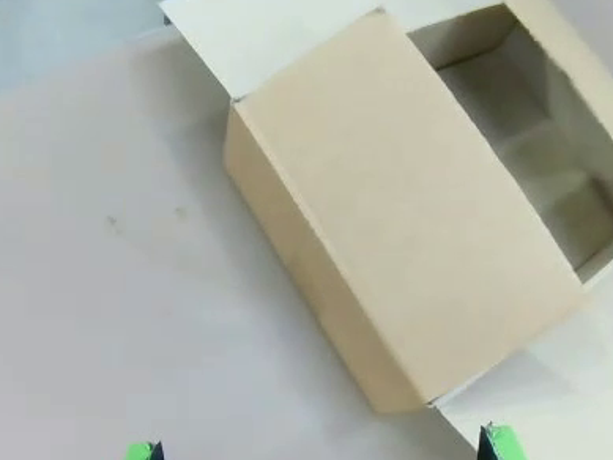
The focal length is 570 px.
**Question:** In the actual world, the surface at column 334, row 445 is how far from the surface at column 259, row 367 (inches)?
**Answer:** 3.6

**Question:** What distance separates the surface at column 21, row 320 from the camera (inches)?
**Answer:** 15.8

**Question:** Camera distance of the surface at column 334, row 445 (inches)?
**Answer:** 17.8

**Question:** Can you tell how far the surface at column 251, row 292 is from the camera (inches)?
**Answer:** 18.9

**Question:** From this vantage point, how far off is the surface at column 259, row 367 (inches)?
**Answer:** 17.9

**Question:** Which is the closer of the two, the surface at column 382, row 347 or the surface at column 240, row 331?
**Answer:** surface at column 382, row 347

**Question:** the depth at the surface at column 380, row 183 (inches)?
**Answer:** 15.6

